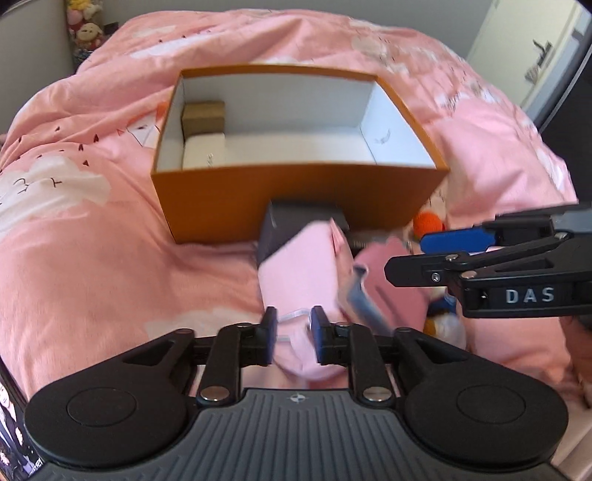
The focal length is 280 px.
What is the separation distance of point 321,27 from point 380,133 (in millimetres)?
362

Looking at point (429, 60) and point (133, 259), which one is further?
point (429, 60)

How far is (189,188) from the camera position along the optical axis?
22.1 centimetres

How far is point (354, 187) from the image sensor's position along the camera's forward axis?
0.264 metres

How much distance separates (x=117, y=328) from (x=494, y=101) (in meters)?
1.207

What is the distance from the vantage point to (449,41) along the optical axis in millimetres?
1684

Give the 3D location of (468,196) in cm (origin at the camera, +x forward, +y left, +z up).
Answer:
(35.7, -25.8, 7.8)

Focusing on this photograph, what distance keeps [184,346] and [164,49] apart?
584 mm

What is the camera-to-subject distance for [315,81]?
360 millimetres

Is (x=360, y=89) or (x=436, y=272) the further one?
(x=360, y=89)

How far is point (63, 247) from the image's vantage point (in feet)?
0.525

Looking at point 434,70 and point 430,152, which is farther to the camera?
point 434,70

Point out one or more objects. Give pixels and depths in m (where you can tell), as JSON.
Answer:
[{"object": "pink bedspread", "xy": [92, 241], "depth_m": 0.188}, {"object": "dark grey box", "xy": [296, 218], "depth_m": 0.250}, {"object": "white carton", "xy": [203, 153], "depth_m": 0.334}, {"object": "light pink pack", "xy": [299, 273]}, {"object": "small brown carton", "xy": [203, 114], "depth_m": 0.332}, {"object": "orange knitted toy", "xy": [429, 224], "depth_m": 0.344}]

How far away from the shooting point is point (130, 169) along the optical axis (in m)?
0.313

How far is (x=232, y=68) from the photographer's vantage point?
1.034 feet

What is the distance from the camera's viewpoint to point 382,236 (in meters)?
0.348

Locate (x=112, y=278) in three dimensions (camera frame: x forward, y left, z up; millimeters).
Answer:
(179, 144, -23)

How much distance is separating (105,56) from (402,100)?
724 millimetres
